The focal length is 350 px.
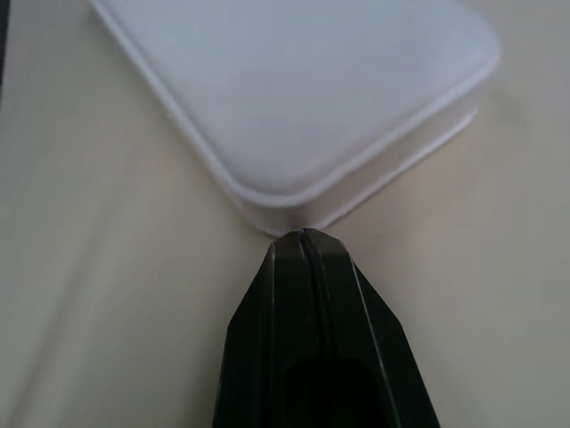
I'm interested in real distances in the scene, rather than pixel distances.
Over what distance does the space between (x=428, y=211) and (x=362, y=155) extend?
0.109 ft

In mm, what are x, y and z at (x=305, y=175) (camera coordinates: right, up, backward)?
(6, 9, -83)

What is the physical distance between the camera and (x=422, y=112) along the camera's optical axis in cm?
8.7

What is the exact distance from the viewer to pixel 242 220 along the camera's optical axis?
0.104 metres

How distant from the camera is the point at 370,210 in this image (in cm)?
10.4

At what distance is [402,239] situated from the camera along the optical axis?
0.101m

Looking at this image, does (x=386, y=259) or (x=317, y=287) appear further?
(x=386, y=259)

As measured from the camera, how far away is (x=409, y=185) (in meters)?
0.107

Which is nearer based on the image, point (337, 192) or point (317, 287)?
point (317, 287)

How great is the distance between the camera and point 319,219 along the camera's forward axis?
9.4cm

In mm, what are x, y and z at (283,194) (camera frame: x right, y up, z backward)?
(1, 4, -82)

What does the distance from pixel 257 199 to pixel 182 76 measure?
4.7 centimetres

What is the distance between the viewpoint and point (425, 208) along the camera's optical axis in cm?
10.4

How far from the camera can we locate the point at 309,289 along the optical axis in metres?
0.065

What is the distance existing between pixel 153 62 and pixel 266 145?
1.93 inches

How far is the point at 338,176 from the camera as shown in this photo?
83 millimetres

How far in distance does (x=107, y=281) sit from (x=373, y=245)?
0.257ft

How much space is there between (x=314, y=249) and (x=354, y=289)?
0.48 inches

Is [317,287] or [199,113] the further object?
[199,113]

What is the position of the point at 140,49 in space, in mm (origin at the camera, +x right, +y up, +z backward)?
(-44, 51, -109)
